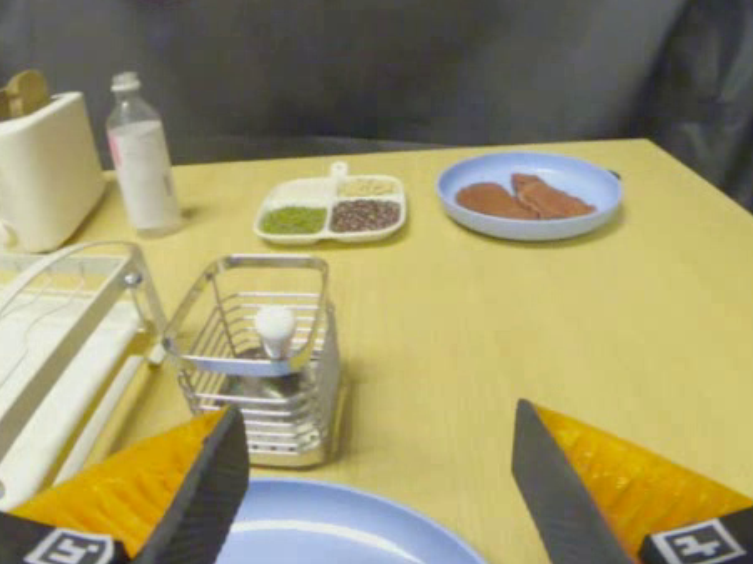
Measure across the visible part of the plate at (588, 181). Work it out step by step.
Physical size: about 20.0 cm
Edge pixels: (439, 196), (621, 196)
Size in pixels = 621 - 439 = 182 px
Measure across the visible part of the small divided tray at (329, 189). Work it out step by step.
Physical size: about 16.6 cm
Edge pixels: (260, 206), (406, 199)
Size in pixels = sqrt((406 - 260)^2 + (206 - 199)^2) = 146 px
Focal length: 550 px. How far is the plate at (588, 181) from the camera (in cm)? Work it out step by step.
Depth = focal length * physical size / size in pixels = 550 * 20.0 / 182 = 60.4 cm
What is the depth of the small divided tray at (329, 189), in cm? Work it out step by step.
Depth = focal length * physical size / size in pixels = 550 * 16.6 / 146 = 62.5 cm
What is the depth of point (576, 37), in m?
0.81
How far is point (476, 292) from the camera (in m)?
0.45
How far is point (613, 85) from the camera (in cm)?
82.5
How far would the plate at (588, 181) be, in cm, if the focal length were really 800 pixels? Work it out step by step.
Depth = focal length * physical size / size in pixels = 800 * 20.0 / 182 = 87.9 cm
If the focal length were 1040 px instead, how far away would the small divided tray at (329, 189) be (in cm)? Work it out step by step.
Depth = focal length * physical size / size in pixels = 1040 * 16.6 / 146 = 118.2 cm
